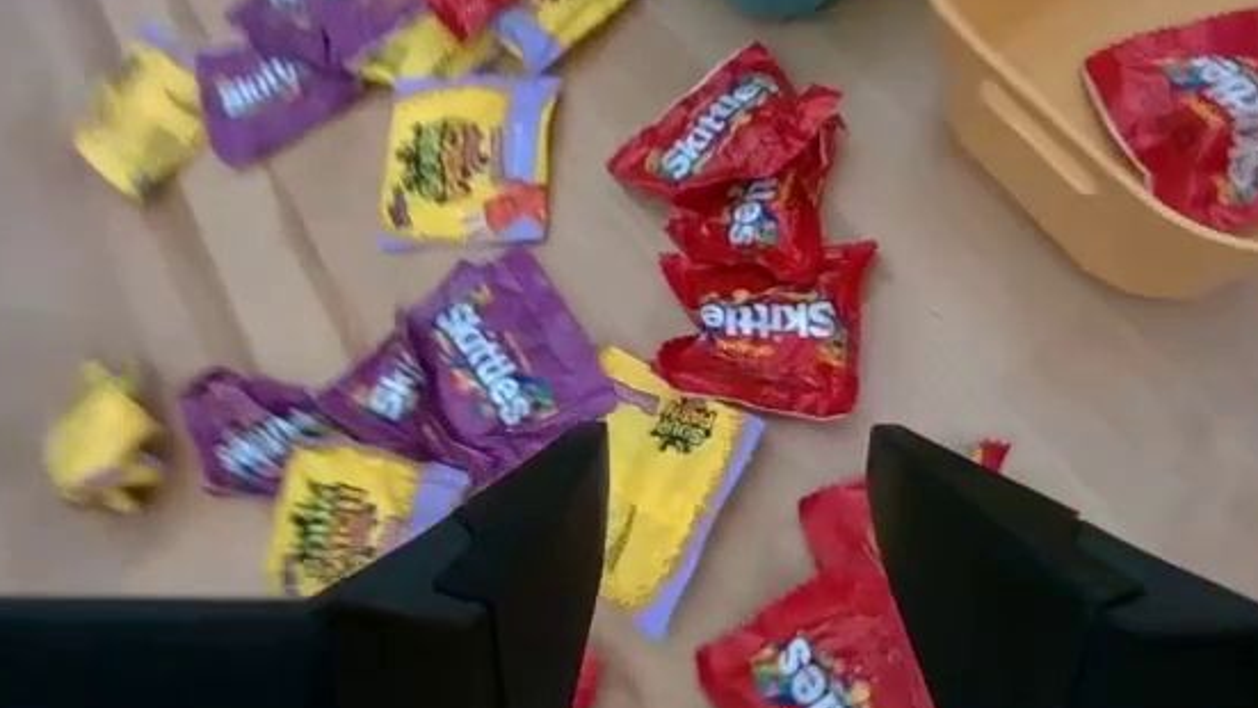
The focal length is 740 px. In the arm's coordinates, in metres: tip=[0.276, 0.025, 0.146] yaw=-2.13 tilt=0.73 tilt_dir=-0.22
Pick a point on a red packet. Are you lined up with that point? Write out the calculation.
Red packet: pixel (1231, 106)
Spot straight below the gripper: (825, 511)
Offset right in the image ≈ 0.141 m
Offset up in the image ≈ 0.126 m
Image right, in the arm's axes = (cos(yaw), sin(yaw)) = (cos(-2.13), sin(-2.13)) = (-0.531, -0.848)
Image up, in the arm's axes = (-sin(yaw), cos(yaw)) = (0.848, -0.531)
Move = offset right · image right + offset up · image up = 0.141 · (-0.531, -0.848) + 0.126 · (0.848, -0.531) = (0.032, -0.186) m
New position = tip + move = (0.276, 0.025) + (0.032, -0.186) = (0.308, -0.161) m
Length of the move = √(0.032² + (-0.186)²) = 0.189 m
Lined up (within 0.02 m)? 0.189 ≥ 0.02, so no
